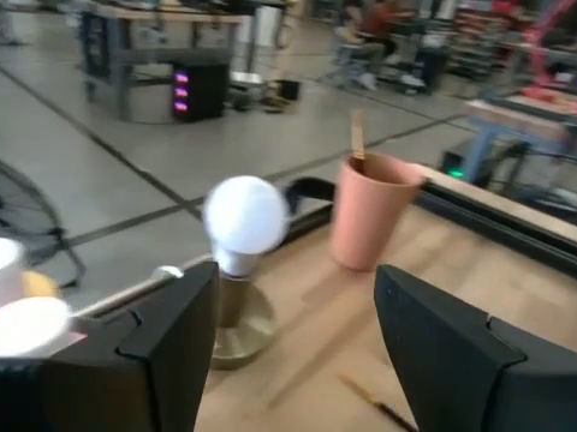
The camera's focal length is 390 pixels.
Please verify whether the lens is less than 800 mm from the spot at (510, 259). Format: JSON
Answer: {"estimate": true}
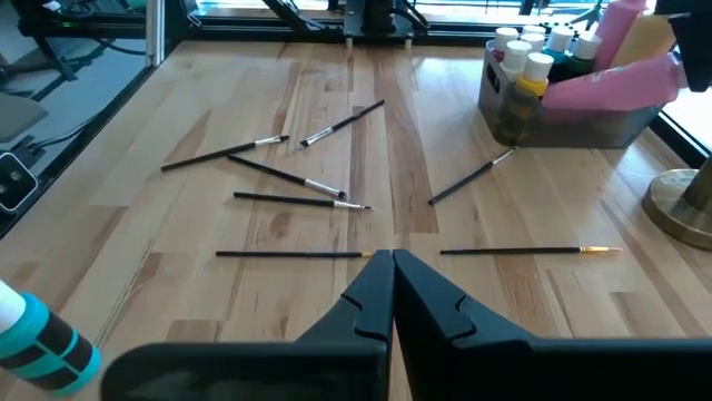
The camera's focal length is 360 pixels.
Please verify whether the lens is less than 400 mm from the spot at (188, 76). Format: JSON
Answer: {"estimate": false}
